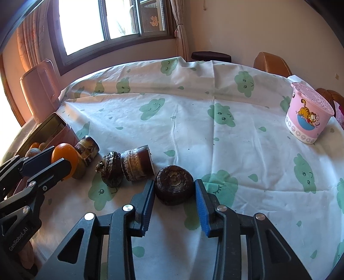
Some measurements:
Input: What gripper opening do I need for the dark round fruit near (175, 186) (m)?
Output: 0.034 m
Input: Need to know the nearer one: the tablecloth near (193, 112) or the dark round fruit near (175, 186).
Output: the dark round fruit
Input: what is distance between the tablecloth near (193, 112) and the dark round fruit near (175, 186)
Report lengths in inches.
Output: 5.5 in
